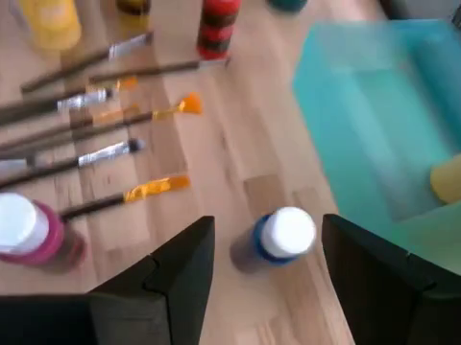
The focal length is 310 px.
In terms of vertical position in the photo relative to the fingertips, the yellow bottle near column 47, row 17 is further up.
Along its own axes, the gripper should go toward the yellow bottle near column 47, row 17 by 0.173 meters to the left and 0.086 meters up.
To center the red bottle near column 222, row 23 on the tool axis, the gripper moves 0.032 meters to the left and 0.084 meters up.
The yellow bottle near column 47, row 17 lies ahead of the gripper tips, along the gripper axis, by 0.185 meters.
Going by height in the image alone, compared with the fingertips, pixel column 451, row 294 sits lower.
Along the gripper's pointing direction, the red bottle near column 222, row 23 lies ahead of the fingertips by 0.218 meters.
